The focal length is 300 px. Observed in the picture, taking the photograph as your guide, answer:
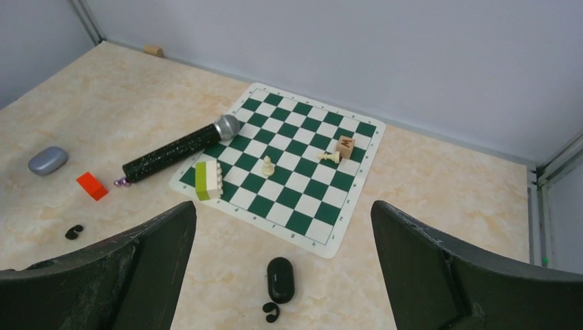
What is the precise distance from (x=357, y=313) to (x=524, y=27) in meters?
0.496

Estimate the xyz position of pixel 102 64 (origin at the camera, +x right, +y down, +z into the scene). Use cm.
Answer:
(-50.2, -27.0, 77.9)

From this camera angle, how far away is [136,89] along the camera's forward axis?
0.719 metres

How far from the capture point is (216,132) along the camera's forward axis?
584 mm

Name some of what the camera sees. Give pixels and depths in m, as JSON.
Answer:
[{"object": "closed black case", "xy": [280, 278], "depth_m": 0.434}, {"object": "chessboard", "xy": [302, 166], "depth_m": 0.583}]

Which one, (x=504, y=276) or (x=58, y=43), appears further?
(x=58, y=43)

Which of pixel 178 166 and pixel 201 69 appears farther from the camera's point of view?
pixel 201 69

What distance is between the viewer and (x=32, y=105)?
2.256 feet

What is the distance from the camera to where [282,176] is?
1.863 ft

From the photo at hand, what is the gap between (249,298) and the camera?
0.439 m

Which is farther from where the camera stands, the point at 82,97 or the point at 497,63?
the point at 82,97

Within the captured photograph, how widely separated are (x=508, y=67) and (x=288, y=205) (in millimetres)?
440

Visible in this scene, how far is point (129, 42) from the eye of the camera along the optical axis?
2.808ft

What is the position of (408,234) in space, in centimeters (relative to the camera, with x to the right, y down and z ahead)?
(4.1, 2.4, 10.4)

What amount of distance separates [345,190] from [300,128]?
0.176 metres

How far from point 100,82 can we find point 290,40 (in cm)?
49.2

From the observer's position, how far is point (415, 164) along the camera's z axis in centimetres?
58.6

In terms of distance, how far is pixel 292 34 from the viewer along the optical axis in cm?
61.6
